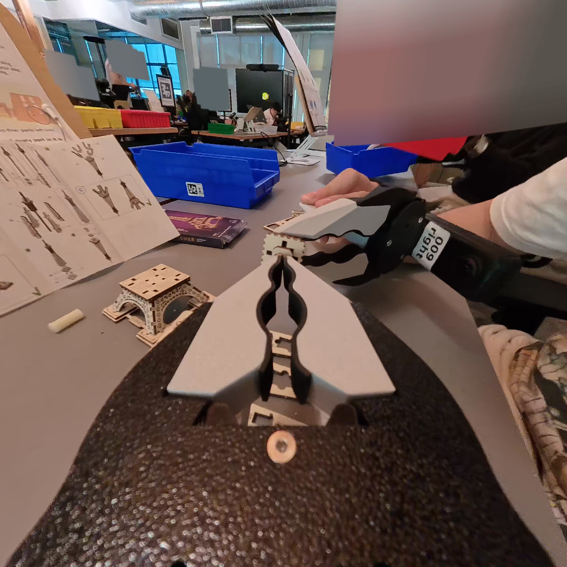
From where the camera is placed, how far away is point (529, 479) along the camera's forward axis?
5.84 inches

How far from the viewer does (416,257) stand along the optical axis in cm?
24.4

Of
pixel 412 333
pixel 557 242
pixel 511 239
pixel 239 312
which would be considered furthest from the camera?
pixel 511 239

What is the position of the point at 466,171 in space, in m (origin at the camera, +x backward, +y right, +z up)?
(-0.827, 0.635, 0.389)

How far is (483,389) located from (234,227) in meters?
0.38

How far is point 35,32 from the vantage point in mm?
4324

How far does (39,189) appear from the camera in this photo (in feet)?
0.89

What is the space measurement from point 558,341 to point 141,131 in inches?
88.97

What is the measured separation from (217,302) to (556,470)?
268 millimetres

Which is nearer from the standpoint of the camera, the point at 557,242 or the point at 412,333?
the point at 412,333

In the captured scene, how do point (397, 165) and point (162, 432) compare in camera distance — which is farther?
point (397, 165)

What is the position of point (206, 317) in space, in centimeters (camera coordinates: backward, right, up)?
(-8.9, -2.9, -1.3)

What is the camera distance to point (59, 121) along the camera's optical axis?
1.066 ft

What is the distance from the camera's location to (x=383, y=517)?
4.1 cm

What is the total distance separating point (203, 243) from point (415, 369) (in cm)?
36.2

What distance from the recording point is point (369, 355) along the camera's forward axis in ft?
0.25

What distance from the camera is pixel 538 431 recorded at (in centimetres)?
19.3

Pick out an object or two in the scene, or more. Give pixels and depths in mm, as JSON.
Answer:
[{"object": "purple box", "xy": [208, 223], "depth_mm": 413}, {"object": "blue bin", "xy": [208, 174], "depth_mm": 512}, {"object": "small pale cylinder", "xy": [67, 318], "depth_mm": 228}, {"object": "grey table", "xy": [61, 383], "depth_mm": 183}]
